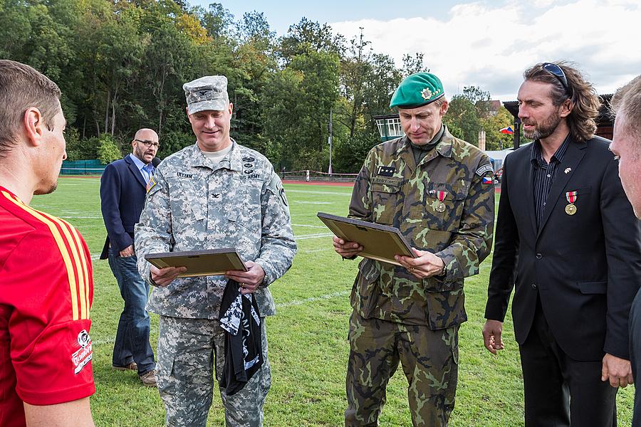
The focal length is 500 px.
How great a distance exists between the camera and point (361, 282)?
9.93 ft

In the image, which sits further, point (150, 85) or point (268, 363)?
point (150, 85)

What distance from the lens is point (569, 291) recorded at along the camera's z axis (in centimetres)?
265

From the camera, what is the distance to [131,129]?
187ft

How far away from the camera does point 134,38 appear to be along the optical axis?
5412cm

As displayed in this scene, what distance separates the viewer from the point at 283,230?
9.84 feet

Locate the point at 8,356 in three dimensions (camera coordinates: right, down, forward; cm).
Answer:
(-82, 37, 132)

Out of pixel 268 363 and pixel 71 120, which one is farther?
pixel 71 120

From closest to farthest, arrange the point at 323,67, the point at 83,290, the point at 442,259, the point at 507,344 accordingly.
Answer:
1. the point at 83,290
2. the point at 442,259
3. the point at 507,344
4. the point at 323,67

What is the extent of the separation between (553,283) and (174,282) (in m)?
2.07

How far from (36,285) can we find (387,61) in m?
52.7

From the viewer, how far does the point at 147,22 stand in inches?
2322

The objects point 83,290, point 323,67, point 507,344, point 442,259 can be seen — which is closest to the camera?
point 83,290

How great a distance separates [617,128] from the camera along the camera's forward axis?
1402 millimetres

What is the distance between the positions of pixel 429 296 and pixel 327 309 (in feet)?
13.8

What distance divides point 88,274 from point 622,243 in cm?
236

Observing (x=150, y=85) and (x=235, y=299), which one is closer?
(x=235, y=299)

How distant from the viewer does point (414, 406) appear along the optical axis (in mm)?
2816

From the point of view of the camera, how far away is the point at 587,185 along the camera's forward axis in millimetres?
2617

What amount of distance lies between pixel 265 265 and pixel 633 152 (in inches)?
74.3

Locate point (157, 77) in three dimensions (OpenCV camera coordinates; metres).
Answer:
(-18.18, -15.16, 56.28)

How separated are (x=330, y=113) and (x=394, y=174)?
47.4 m

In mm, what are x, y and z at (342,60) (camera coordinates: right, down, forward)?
(2524, -17748, 58531)
